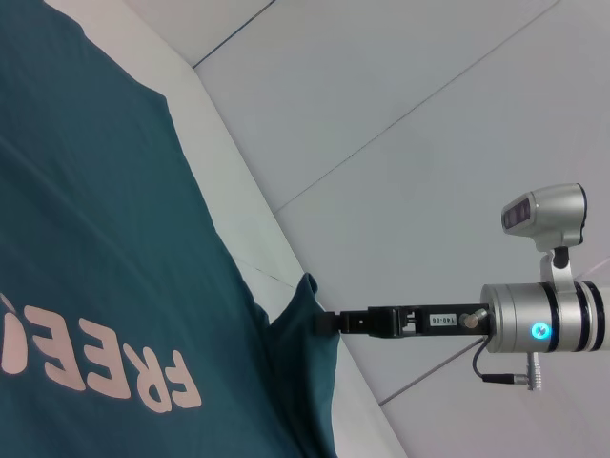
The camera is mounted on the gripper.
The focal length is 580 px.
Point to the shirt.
95,238
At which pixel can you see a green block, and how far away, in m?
The camera can't see the green block from here.
